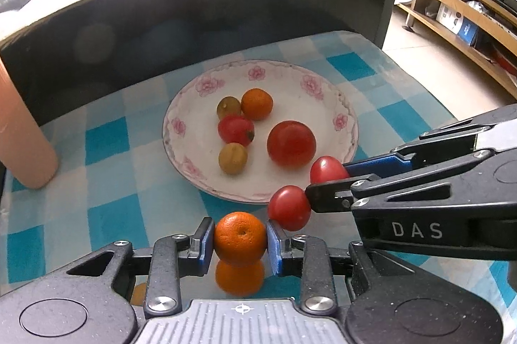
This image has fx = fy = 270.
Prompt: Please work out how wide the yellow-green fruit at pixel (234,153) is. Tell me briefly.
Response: roughly 24 mm

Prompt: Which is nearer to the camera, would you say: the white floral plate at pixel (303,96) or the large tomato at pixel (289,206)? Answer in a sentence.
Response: I'd say the large tomato.

